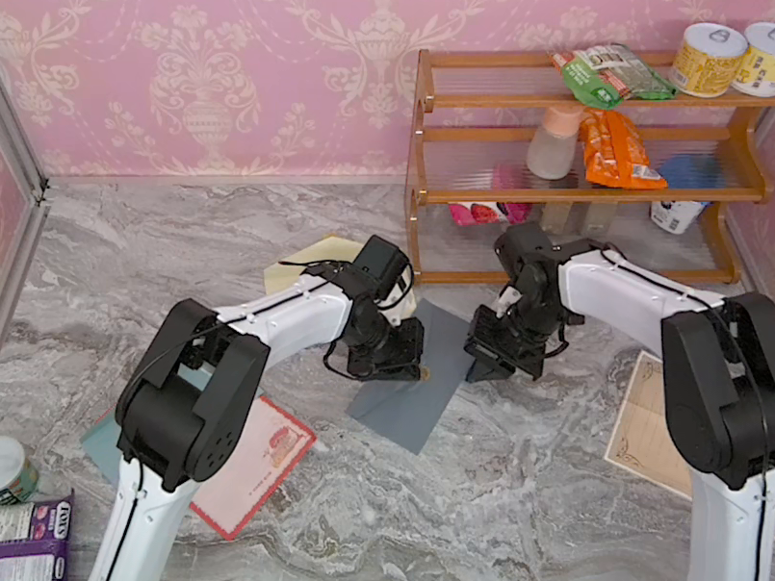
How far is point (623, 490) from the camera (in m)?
0.893
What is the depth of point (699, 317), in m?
0.566
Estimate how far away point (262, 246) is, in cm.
114.0
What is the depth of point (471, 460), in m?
0.919
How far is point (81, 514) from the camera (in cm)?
87.7
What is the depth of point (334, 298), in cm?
72.6
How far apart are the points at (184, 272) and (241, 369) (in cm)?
56.1
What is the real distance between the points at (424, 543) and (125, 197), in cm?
73.1
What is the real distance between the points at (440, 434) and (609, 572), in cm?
25.0
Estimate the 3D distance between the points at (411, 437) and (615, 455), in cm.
26.3
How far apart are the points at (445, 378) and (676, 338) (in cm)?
46.0
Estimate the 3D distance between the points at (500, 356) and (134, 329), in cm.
52.3
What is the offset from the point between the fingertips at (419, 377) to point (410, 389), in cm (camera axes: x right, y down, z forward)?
-1.3, 1.4, -1.0
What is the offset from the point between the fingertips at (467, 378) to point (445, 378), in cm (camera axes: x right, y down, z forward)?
-2.8, 0.3, 1.5
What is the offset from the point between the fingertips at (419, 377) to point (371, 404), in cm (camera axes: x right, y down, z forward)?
-6.7, 3.2, -2.3
